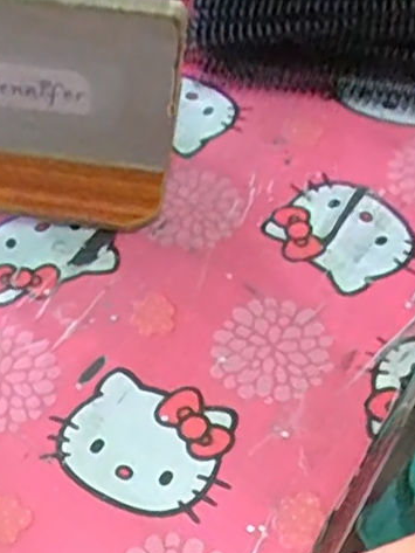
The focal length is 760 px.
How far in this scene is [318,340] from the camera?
413mm

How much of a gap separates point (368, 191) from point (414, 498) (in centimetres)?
68.0

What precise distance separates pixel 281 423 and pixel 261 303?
0.08 m

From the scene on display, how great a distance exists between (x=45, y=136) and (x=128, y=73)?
72mm

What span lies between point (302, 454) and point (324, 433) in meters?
0.02

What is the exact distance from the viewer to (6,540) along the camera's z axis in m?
0.33

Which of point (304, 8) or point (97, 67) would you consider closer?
point (97, 67)

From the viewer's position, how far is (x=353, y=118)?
54.0 centimetres

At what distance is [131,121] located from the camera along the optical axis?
453 millimetres

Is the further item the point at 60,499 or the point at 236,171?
the point at 236,171

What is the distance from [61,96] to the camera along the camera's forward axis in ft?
1.45

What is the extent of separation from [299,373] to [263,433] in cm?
4.1

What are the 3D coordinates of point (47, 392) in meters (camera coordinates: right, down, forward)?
(-0.083, 0.060, 0.386)

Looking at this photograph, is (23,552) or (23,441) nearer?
(23,552)

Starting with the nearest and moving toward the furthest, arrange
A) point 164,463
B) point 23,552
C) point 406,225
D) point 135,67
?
point 23,552
point 164,463
point 135,67
point 406,225

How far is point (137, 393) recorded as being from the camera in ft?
1.27

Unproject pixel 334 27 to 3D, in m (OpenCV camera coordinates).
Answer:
(0.082, -0.162, 0.555)

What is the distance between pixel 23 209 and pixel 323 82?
0.22 metres

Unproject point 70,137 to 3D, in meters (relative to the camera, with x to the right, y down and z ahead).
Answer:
(-0.082, -0.081, 0.465)

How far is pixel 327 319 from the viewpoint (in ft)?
1.39

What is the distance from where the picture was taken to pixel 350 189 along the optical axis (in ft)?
1.61

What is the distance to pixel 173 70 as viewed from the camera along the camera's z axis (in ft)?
1.40

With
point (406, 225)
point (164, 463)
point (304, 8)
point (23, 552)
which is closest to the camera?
point (23, 552)
